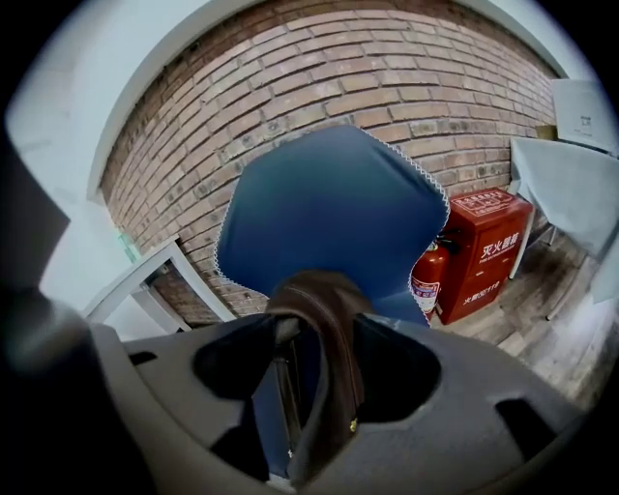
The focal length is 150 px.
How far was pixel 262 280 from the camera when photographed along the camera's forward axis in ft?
1.068

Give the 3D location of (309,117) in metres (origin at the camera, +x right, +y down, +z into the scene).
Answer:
(-0.001, -0.365, 0.341)

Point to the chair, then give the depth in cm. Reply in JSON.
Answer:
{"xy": [329, 213], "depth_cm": 25.8}

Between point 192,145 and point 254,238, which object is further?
point 192,145

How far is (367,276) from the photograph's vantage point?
0.293 metres

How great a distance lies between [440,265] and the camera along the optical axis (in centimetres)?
38.7

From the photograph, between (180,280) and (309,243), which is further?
(180,280)

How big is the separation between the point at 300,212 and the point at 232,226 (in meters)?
0.153

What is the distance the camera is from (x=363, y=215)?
0.246 metres

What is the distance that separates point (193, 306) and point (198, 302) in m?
0.121

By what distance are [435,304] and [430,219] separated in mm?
508

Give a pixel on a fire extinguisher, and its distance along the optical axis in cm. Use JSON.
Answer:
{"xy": [428, 276], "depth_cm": 41.3}

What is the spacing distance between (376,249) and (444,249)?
0.340 meters

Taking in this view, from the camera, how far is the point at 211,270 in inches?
25.37

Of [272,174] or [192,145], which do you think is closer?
[272,174]

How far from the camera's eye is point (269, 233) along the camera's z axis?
0.287 m

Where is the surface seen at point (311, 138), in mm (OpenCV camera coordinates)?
(3, -206, 249)

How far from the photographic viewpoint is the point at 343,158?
236mm

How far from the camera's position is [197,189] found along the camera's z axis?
0.458 metres
